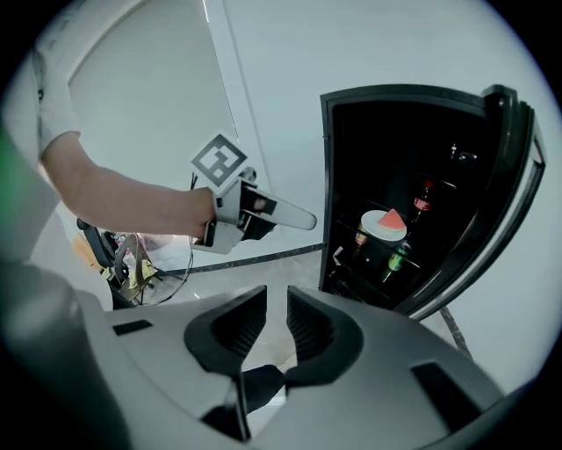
### Where in the image do you see a plate, and how far from the camera (in centimetres)? If something is missing from the image, reply 'not visible'.
<373, 222>, 39.5 centimetres

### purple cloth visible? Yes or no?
No

